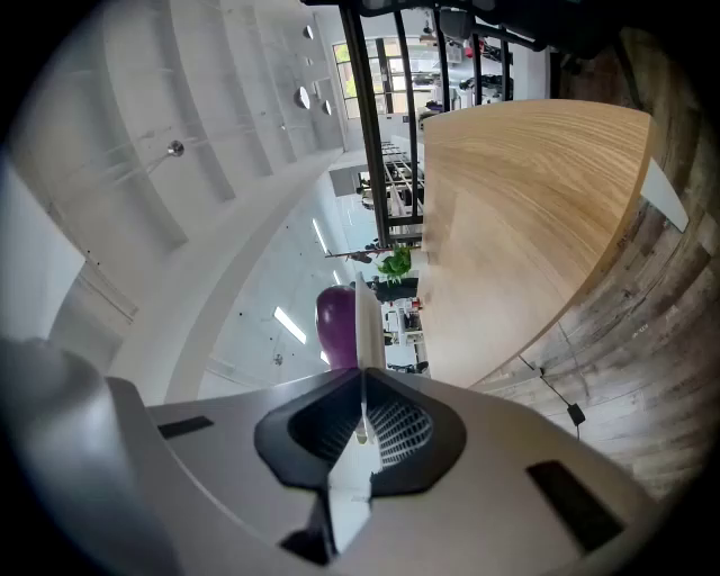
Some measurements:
lens-to-surface at (305, 153) distance: 14.3 ft
farther item, the surface at (450, 255) vs the surface at (288, 286): the surface at (288, 286)
the surface at (264, 178) depth from viewpoint: 9.9 ft
d(the surface at (450, 255), the surface at (294, 288)): 13.1 ft
closer: the surface at (294, 288) or the surface at (401, 154): the surface at (401, 154)
the surface at (401, 156) depth (from camera): 9.4 ft
point-to-point distance the surface at (288, 286)–the surface at (401, 154): 12.4 ft
